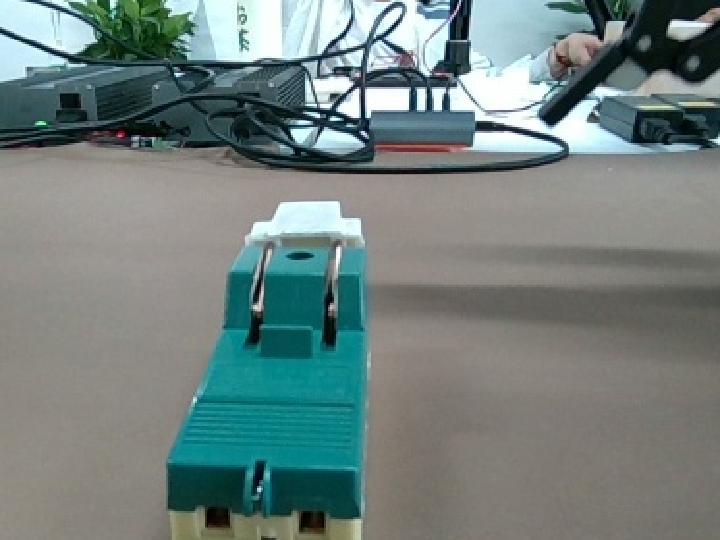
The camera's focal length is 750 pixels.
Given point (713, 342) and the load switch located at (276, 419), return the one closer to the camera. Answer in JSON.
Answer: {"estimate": "load switch located at (276, 419)"}
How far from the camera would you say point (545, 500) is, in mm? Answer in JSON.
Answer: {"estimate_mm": 197}
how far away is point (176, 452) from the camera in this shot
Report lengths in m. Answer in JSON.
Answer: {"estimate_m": 0.161}
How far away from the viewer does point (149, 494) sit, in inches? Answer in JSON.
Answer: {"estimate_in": 7.6}
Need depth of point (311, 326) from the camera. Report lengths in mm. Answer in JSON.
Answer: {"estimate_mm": 219}
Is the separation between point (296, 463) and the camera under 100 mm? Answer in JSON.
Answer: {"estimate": false}
